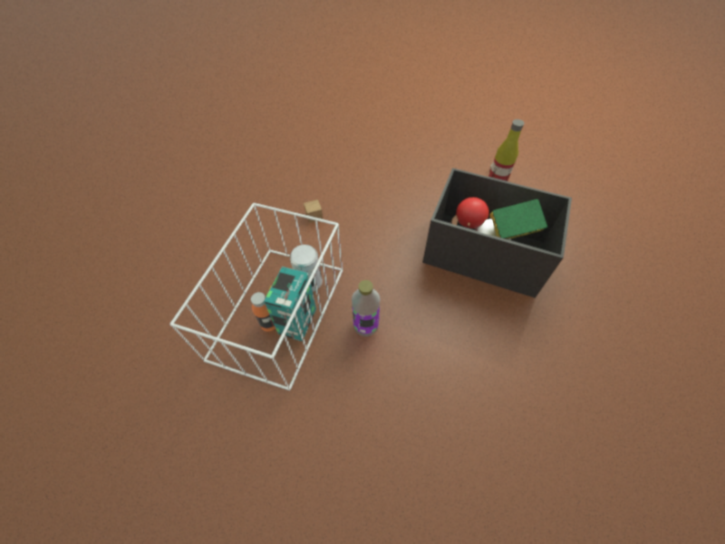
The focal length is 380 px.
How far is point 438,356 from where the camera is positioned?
87.6cm

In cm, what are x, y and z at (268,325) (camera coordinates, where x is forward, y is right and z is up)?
(89.4, -22.2, -12.5)

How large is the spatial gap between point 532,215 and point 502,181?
122mm

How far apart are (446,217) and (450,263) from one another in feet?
0.646

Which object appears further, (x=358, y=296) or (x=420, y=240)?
(x=420, y=240)

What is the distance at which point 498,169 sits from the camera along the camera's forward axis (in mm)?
1103

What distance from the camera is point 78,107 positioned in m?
1.485

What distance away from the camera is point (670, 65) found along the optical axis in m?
1.610

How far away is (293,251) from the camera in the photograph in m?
0.904

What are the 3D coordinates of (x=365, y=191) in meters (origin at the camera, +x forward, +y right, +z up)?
(1.193, 0.010, 0.253)

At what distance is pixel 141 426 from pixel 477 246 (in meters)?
0.838

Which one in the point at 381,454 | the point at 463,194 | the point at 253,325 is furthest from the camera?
the point at 463,194

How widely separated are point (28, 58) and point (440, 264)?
2.091m

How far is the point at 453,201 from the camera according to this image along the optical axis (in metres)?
1.077

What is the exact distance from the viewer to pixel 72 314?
95.3cm

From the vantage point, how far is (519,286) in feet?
3.115

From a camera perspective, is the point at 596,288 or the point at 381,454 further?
the point at 596,288
